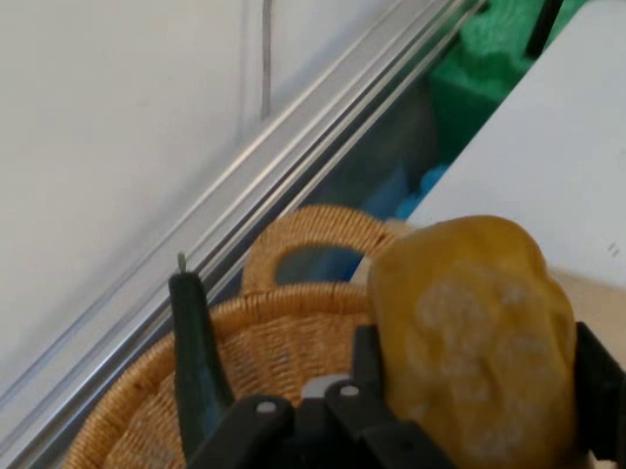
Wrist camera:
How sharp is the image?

The image is rather soft and slightly blurry, with little fine detail.

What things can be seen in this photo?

There is a wicker basket with a handle, a dark green cucumber-like vegetable, a lumpy yellow-brown object held by a black gripper, a white panel with a metal rail, and some green and blue items behind.

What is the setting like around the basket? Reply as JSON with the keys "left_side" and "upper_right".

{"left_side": "white panel with a silver metal rail along its edge", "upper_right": "flat white surface with green material behind it"}

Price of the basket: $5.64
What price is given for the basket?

The basket's price is given as $5.64.

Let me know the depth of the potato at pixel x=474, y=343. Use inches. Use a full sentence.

The picture puts the potato at pixel x=474, y=343 at a depth of 6.1 inches.

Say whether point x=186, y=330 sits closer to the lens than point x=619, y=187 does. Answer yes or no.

yes

